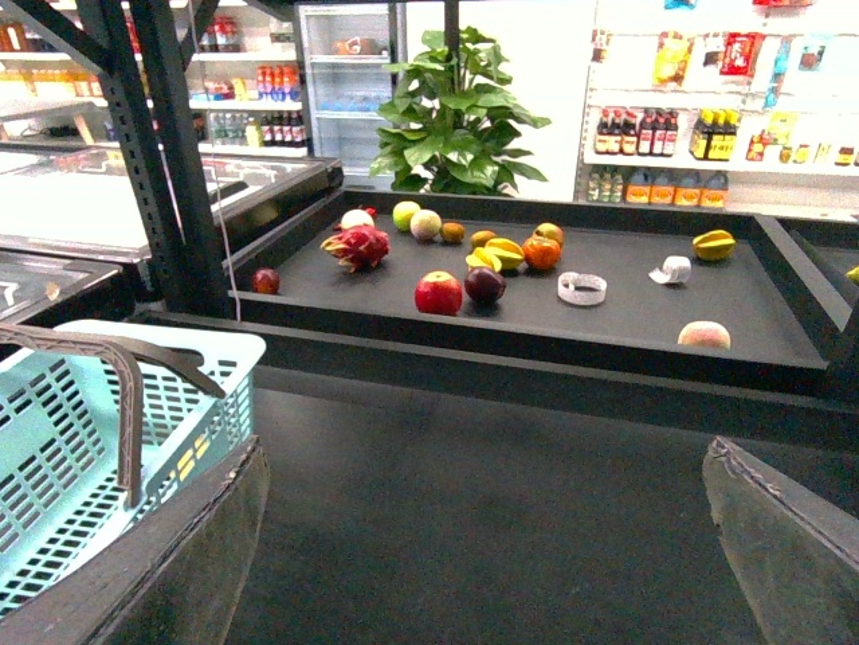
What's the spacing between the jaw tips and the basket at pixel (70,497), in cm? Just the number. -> 6.4
